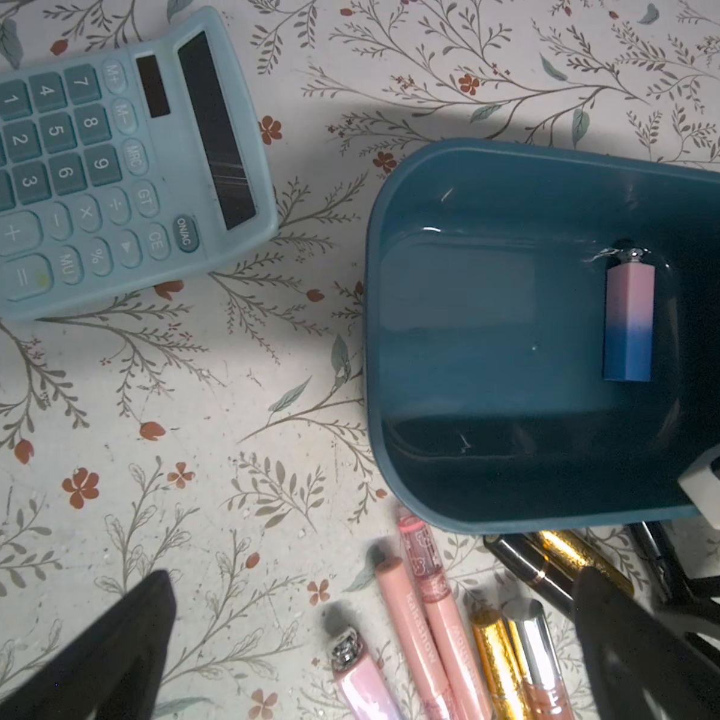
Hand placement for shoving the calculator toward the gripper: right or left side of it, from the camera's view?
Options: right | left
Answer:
left
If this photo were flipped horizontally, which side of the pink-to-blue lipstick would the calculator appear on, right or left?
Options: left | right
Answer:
right
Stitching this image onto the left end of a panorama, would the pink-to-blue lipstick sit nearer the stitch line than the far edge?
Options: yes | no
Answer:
yes
